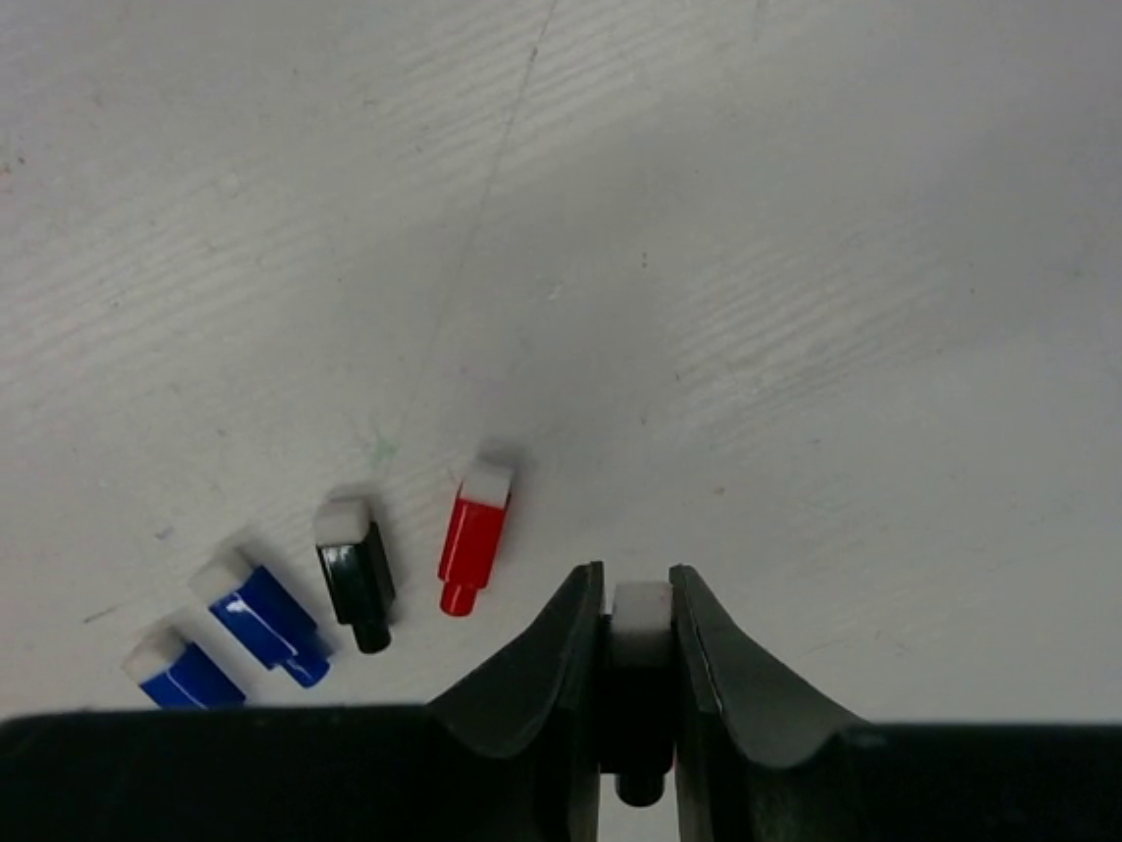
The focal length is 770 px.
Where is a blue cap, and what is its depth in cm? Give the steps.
Location: (246, 599)
Endpoints: (209, 561), (323, 675)
Size in pixels = √((323 − 209)² + (675 − 561)²) = 161 px
Real size ≈ 4.2 cm
Depth = focal length × real size ÷ size in pixels = 770 × 4.2 ÷ 161 = 20.1 cm
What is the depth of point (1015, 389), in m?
0.196
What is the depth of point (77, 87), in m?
0.160
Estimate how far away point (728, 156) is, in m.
0.172
